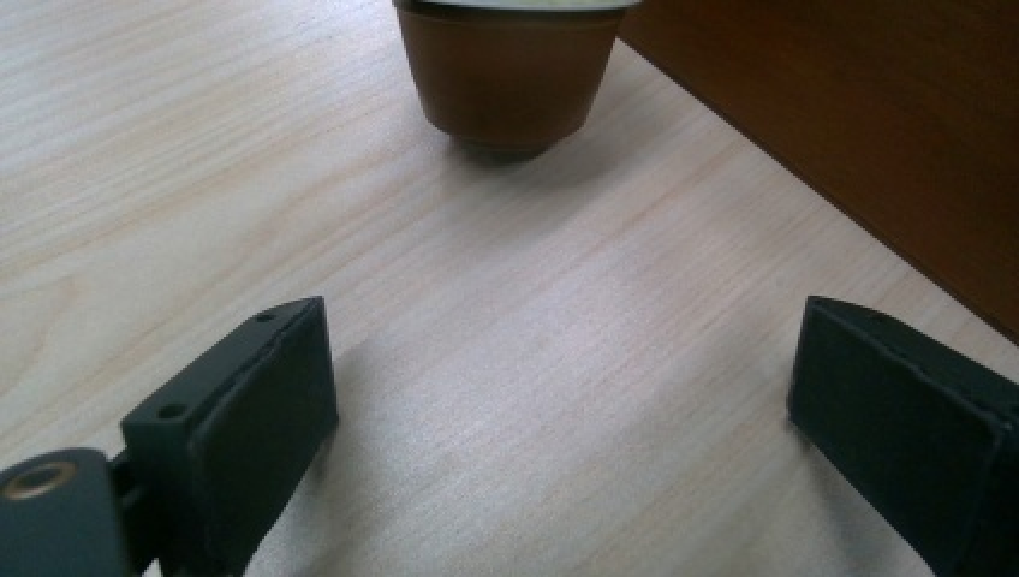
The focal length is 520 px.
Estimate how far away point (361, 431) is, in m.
0.100
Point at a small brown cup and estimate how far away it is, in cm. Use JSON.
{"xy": [508, 66], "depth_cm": 9.7}
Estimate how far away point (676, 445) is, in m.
0.099
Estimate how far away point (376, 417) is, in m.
0.101
